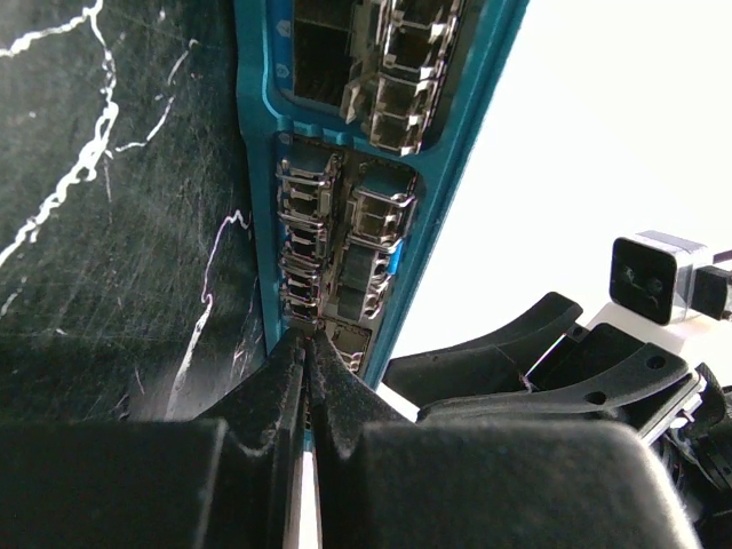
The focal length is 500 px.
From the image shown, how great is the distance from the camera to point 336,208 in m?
0.105

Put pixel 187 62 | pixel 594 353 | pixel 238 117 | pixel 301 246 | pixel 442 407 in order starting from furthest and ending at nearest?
pixel 594 353 > pixel 442 407 > pixel 301 246 > pixel 238 117 > pixel 187 62

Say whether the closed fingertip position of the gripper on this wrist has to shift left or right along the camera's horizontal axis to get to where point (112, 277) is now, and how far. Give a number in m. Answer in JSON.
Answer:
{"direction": "left", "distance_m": 0.017}

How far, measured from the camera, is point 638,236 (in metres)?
0.281

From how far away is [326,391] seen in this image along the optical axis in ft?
0.307

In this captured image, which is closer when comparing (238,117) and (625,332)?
(238,117)

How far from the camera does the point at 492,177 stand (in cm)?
85.0

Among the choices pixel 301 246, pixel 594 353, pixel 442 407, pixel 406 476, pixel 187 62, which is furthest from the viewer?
pixel 594 353

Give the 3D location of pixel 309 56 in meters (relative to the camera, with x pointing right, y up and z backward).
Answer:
(-0.009, 0.035, -0.079)

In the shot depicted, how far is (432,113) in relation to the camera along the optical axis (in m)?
0.080

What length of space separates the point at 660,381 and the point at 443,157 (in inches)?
7.66

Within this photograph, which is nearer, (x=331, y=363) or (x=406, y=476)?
(x=406, y=476)

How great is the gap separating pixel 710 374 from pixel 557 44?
40.8 cm

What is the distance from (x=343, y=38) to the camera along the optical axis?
2.97 inches

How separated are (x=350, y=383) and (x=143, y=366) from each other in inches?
1.55

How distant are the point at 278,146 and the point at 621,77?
22.81 inches

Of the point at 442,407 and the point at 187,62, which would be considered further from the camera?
the point at 442,407

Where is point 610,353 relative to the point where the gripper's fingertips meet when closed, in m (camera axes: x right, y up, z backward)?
(0.144, -0.022, -0.120)

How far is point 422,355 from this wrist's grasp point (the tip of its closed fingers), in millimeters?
129

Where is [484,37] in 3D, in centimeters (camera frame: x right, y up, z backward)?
(1.6, 3.2, -6.9)

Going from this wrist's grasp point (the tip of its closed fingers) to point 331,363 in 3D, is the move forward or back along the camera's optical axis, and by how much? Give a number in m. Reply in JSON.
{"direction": "back", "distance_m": 0.036}

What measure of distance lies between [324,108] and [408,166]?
18 mm

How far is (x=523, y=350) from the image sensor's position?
28.4 centimetres

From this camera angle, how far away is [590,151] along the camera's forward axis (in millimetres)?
695

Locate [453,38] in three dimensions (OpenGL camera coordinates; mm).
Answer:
(12, 33, -70)

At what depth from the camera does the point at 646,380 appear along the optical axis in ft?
0.756
